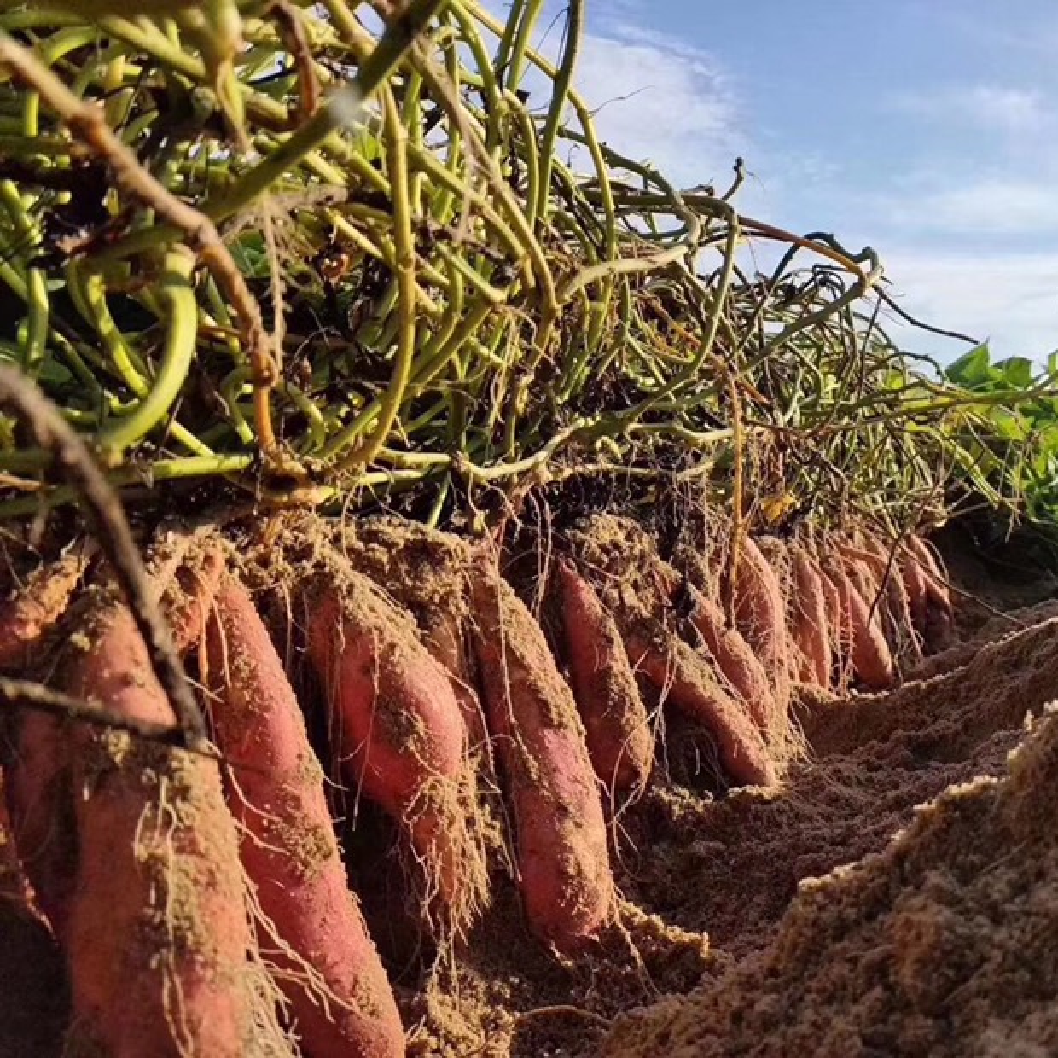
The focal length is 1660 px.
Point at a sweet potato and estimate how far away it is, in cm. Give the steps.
Position in the image: (541, 768)
Endpoints: (487, 560), (586, 946)
Size in the image = sqrt((586 - 487)**2 + (946 - 560)**2) = 398 px
Real size ~ 18.0 cm
Depth = focal length * real size / size in the image = 1660 * 18.0 / 398 = 75.1 cm
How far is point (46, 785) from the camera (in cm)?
58.9
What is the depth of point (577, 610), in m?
0.82
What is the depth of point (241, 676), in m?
0.64
